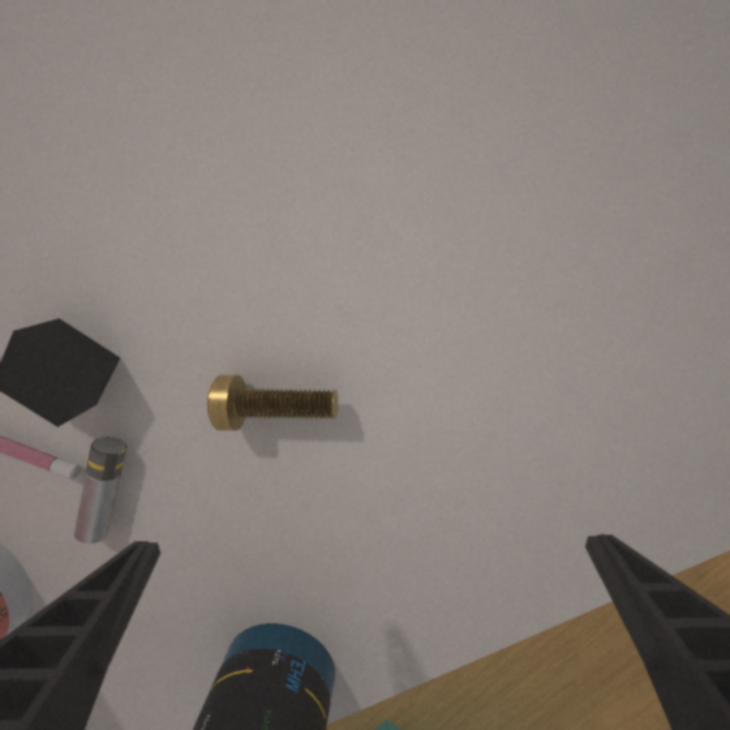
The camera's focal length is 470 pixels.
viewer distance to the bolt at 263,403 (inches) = 7.3
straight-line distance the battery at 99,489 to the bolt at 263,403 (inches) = 3.6
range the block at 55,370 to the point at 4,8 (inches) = 5.2
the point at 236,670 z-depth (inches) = 8.5
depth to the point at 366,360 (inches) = 7.6
